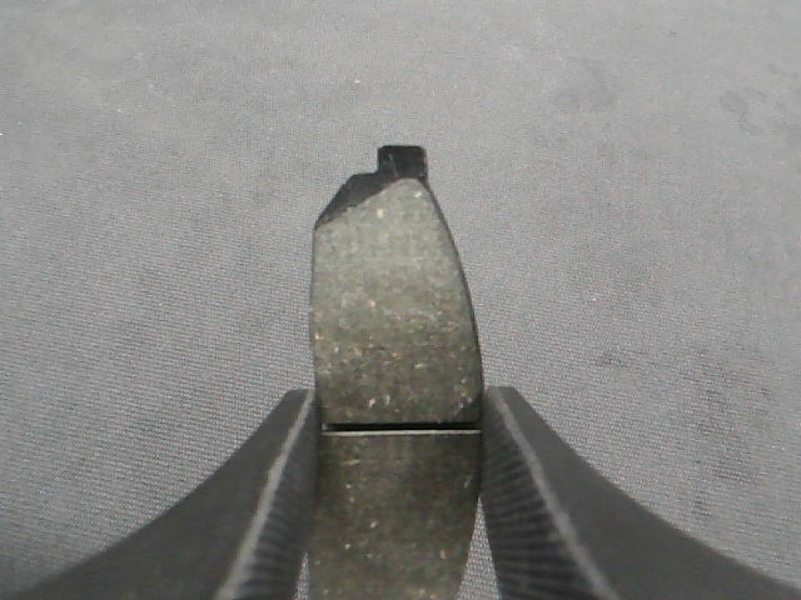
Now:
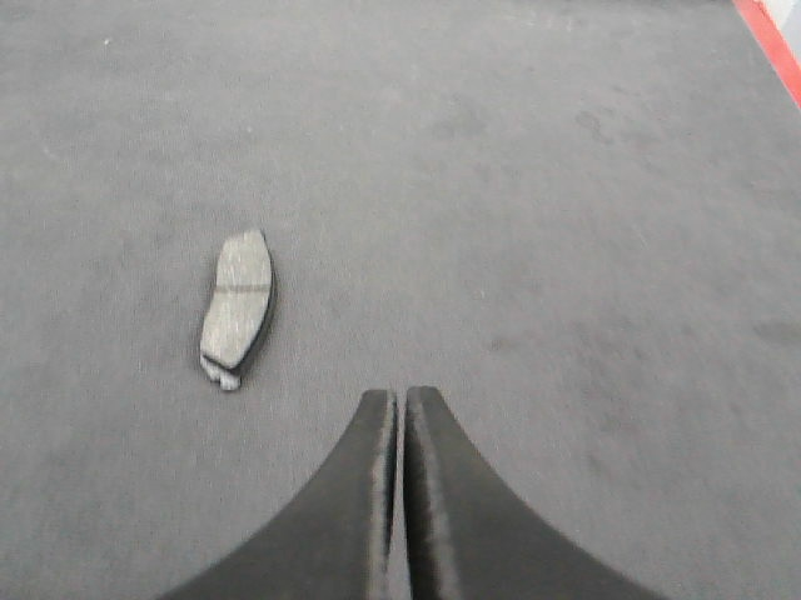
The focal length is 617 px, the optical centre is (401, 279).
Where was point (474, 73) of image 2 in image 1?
[609, 33]
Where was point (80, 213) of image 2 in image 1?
[181, 159]
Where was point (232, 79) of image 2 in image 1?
[342, 20]
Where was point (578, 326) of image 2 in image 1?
[699, 349]
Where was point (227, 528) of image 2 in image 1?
hidden
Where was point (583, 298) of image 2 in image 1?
[709, 316]
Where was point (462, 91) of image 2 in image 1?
[592, 55]
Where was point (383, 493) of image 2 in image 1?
on the gripper
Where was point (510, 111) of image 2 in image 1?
[645, 84]
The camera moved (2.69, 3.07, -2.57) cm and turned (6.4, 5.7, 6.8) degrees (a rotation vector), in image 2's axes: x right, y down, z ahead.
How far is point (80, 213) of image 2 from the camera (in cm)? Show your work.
Same point in image 1: (181, 159)
Lens distortion: small
With the camera's turn undone = (181, 159) rotated by (-6.4, -5.7, -6.8) degrees = (103, 257)
Parallax in y = 257 - 213 = 44 px
Pixels from centre = 257 - 279 = -22 px
Depth = (focal length * move down - pixels from centre * move ahead) / parallax = (617 * 3.07 - (-22) * (-2.57)) / 44 = (1894.19 - 56.54) / 44 = 1837.65 / 44 = 41.8 cm
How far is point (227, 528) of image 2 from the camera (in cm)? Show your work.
Same point in image 1: hidden, so can't triangulate
Depth by eye: about 29.4 cm
